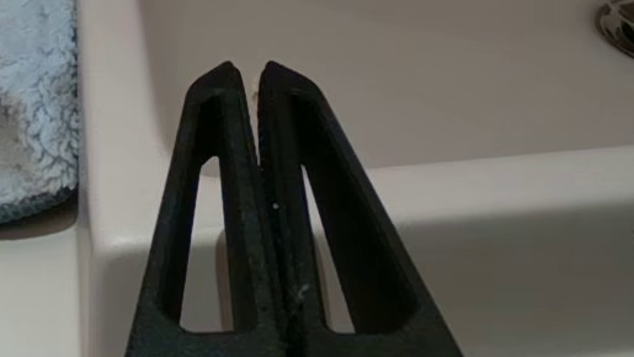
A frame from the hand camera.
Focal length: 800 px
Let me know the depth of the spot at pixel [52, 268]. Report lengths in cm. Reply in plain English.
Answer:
The picture puts the spot at pixel [52, 268] at a depth of 21.0 cm.
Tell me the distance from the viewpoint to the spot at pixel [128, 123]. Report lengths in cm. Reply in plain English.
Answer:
From where the picture was taken, the spot at pixel [128, 123] is about 16.2 cm away.
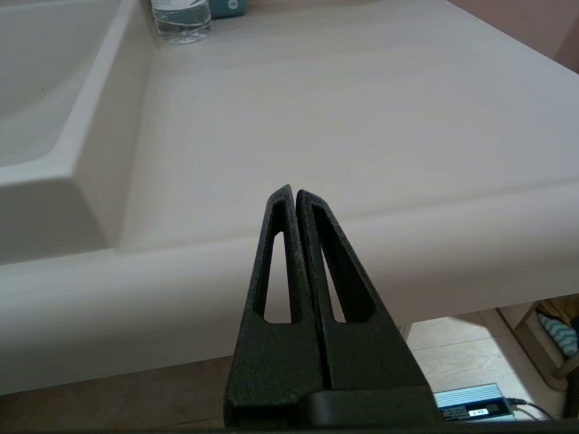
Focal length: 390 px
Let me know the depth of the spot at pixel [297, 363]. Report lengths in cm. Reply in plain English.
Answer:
The picture puts the spot at pixel [297, 363] at a depth of 7.2 cm.
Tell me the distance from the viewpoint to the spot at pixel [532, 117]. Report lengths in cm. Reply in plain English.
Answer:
From where the picture was taken, the spot at pixel [532, 117] is about 29.2 cm away.
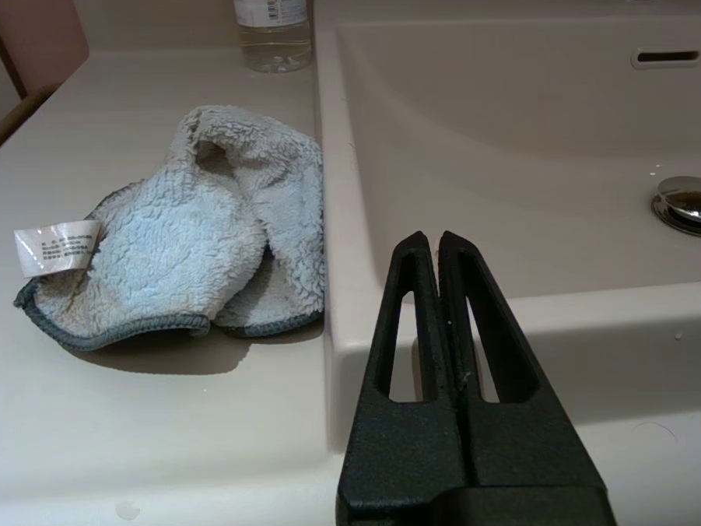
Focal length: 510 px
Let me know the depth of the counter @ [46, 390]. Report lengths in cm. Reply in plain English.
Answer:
The picture puts the counter @ [46, 390] at a depth of 21.6 cm.
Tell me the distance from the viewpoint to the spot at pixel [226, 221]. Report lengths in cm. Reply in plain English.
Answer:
From where the picture was taken, the spot at pixel [226, 221] is about 20.8 cm away.
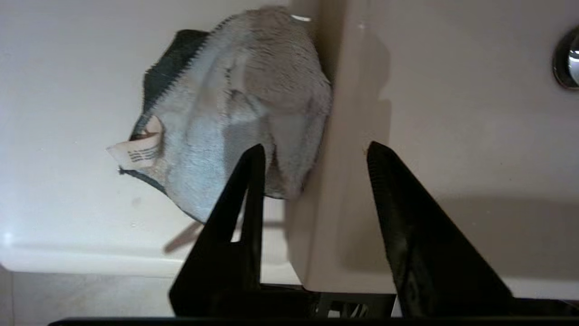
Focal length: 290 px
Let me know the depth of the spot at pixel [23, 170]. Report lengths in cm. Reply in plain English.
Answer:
The picture puts the spot at pixel [23, 170] at a depth of 21.5 cm.
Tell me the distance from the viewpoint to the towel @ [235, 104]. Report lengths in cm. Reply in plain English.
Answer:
From where the picture was taken, the towel @ [235, 104] is about 15.6 cm away.
